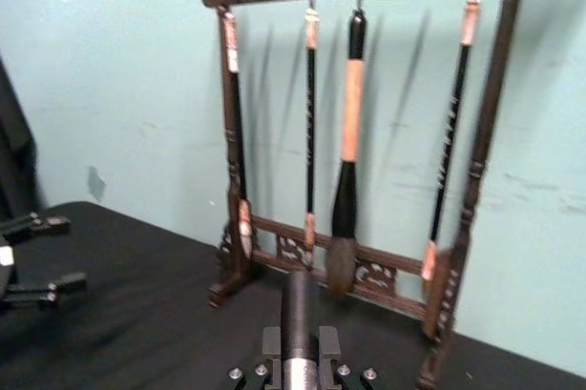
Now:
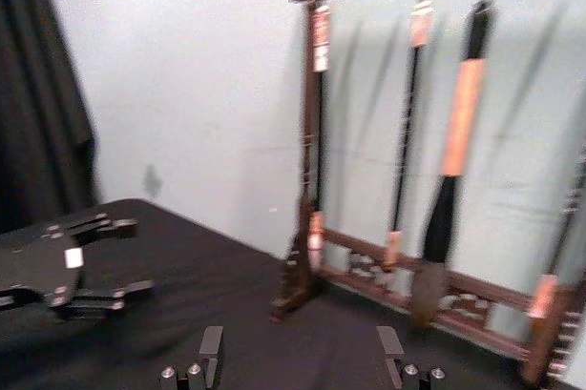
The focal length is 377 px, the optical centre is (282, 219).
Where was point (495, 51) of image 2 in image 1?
[383, 51]
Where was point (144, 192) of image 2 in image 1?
[89, 194]
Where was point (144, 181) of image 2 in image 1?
[88, 184]
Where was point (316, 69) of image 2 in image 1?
[230, 70]
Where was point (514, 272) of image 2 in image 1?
[417, 243]
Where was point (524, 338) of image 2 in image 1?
[423, 300]
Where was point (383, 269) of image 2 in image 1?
[305, 249]
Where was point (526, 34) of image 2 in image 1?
[404, 37]
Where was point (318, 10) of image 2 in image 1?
[226, 16]
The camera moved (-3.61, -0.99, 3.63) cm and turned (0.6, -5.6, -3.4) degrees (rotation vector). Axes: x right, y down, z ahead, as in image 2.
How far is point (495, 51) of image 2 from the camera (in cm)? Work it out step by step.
In image 1: (383, 51)
Lens distortion: small
Corrected for the turn = (383, 51) rotated by (-0.6, 5.6, 3.4) degrees = (433, 58)
Shift in x = 433 − 495 = -62 px
Pixels from centre = 433 − 282 = 151 px
Depth = (focal length × move right − pixels from centre × move ahead) / shift = (377 × (-3.61) − 151 × 3.63) / (-62) = (-1360.97 − 548.13) / (-62) = -1909.1 / (-62) = 30.8 cm
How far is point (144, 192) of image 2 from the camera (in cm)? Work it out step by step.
In image 1: (89, 194)
Lens distortion: small
Corrected for the turn = (89, 194) rotated by (-0.6, 5.6, 3.4) degrees = (135, 189)
Shift in x = 135 − 144 = -9 px, too small to triangulate
Depth ≈ 79.3 cm
